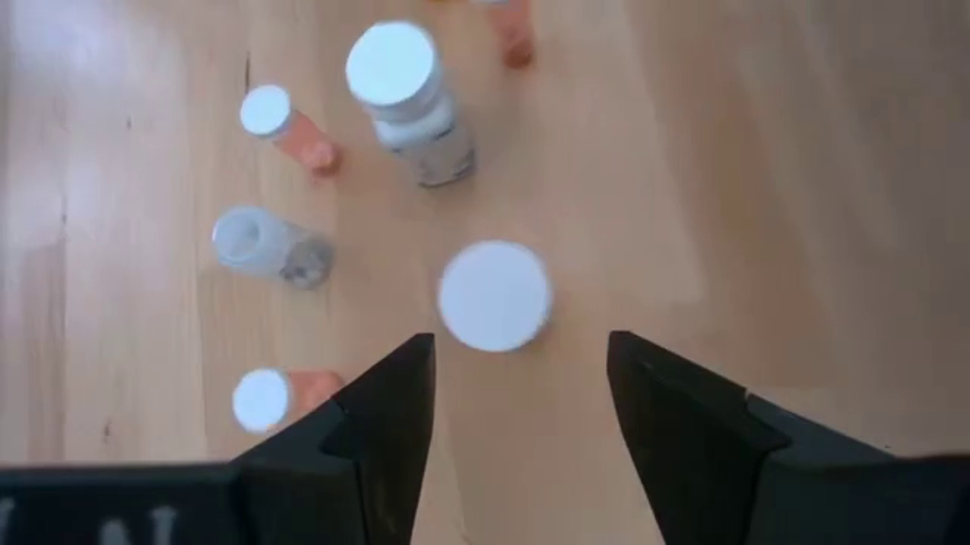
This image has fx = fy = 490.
Were the small bottle located at (275, 121) dragged directly away from the gripper, would it drift left or right in this view?
Left
Should someone push the small bottle located at (275, 121) leftward, as the camera sees it, to bring it within the gripper's reach?
No
